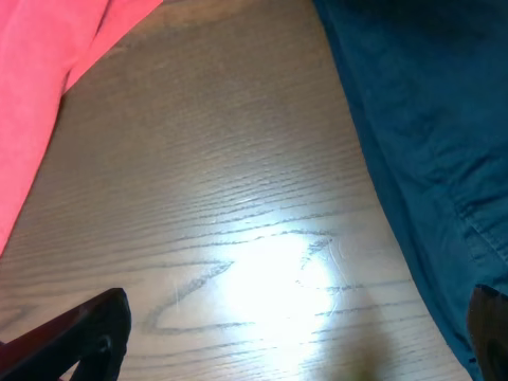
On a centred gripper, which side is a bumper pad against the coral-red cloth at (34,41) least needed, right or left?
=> right
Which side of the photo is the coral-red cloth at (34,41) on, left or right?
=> left
